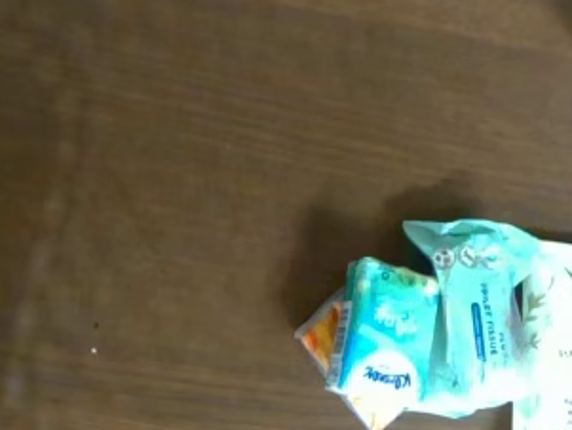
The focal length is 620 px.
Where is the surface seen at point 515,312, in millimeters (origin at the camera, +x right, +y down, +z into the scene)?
(133, 57, 355)

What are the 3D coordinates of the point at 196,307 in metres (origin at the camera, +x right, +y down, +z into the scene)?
(-0.056, 0.058, 0.390)

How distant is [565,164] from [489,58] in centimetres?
8.6

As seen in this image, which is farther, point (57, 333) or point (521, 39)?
point (521, 39)

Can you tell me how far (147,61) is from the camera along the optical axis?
1.326ft

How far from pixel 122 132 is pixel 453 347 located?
0.243 metres

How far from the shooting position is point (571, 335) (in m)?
0.360

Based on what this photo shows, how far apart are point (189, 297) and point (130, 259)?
0.146ft

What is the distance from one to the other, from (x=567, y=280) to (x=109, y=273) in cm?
28.3

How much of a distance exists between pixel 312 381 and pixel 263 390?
0.031 m

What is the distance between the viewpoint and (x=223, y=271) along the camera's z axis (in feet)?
1.287

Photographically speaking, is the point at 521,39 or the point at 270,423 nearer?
the point at 270,423

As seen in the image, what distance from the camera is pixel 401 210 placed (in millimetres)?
399

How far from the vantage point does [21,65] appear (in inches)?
15.82

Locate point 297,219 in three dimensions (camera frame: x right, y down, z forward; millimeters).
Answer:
(7, 3, 397)

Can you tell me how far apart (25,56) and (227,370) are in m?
0.241

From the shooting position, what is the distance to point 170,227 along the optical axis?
1.293 ft

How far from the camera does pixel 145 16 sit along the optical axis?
0.407 metres

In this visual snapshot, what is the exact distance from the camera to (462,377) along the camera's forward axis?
0.347 meters

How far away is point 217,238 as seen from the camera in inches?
15.52
